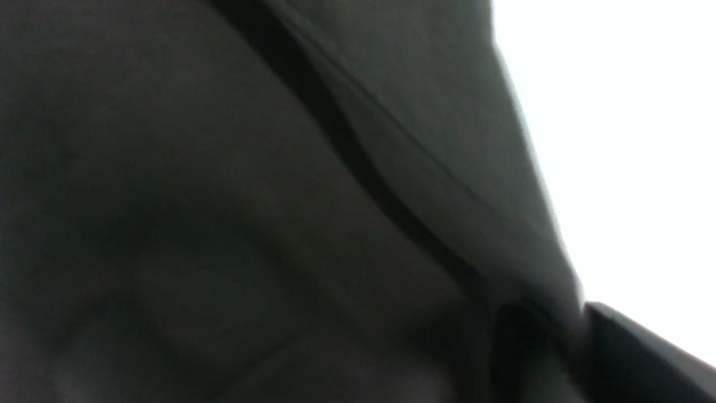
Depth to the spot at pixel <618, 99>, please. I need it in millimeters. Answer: 194mm.
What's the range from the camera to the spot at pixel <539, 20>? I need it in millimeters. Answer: 181mm.
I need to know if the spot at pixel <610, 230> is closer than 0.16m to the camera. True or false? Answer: False.
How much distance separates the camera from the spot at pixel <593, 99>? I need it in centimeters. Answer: 19.1cm.
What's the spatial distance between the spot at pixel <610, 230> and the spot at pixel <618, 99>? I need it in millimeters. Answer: 50mm.
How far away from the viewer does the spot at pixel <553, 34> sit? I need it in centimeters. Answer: 18.4cm.
